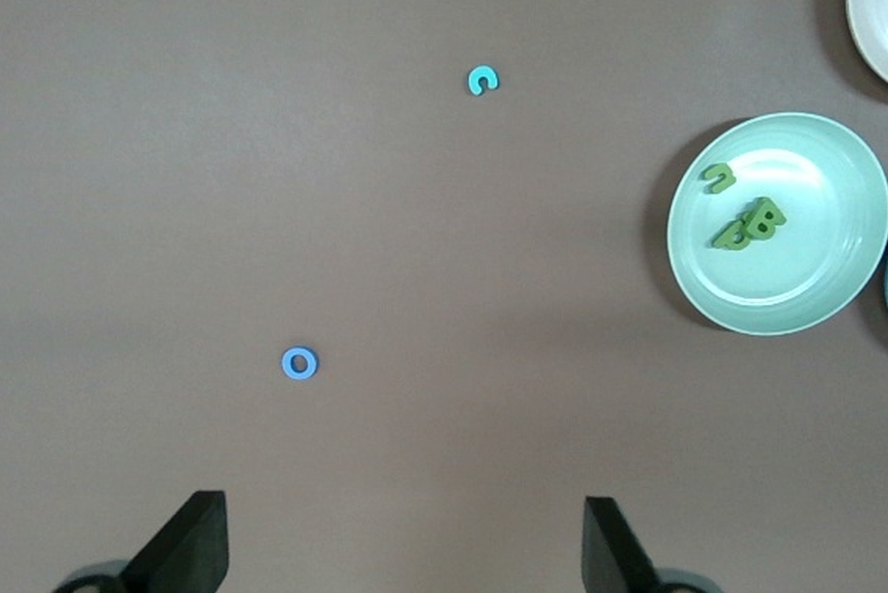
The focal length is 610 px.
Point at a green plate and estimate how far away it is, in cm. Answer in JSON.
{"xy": [774, 249], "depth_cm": 56.0}
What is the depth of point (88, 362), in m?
0.591
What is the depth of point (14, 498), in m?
0.623
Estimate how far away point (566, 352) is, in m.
0.588
